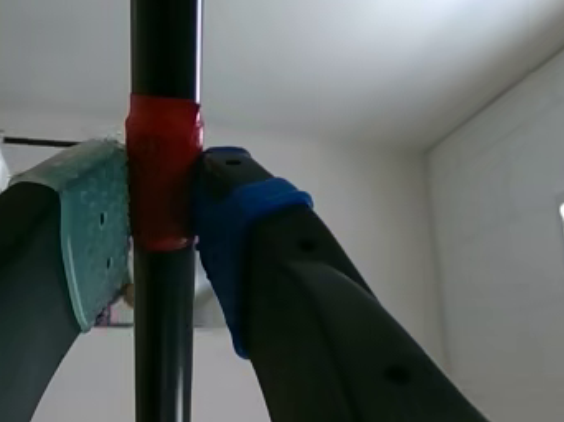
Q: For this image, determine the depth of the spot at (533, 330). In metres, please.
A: The spot at (533, 330) sits about 2.299 metres away.
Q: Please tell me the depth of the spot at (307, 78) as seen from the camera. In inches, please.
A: Around 94.9 inches.
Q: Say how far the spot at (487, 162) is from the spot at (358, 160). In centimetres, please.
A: About 62.9 centimetres.
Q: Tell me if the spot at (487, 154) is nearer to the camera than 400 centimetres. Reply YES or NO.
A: YES
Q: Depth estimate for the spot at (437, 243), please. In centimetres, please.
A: About 296.8 centimetres from the camera.
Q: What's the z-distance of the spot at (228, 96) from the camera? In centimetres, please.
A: Around 253.6 centimetres.
